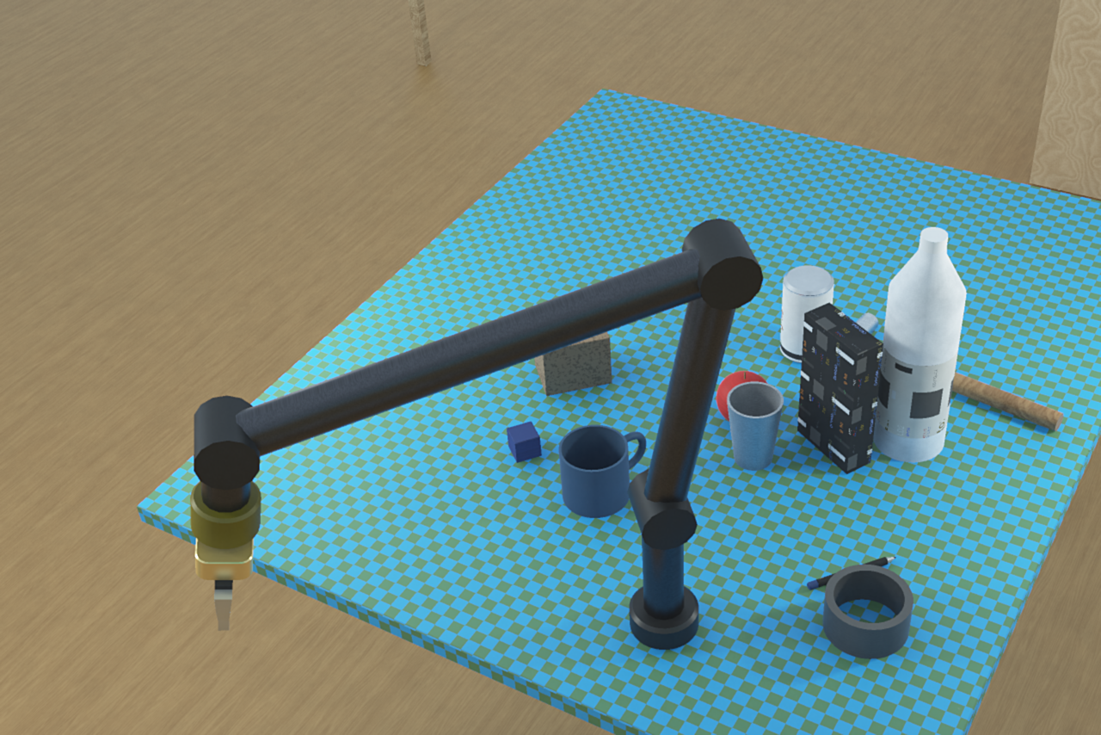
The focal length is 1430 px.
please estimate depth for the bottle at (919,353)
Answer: 1.67 m.
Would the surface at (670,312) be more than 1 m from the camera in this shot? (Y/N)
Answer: Y.
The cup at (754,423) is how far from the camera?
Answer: 1.72 m.
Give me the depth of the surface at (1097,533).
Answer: 2.90 m.
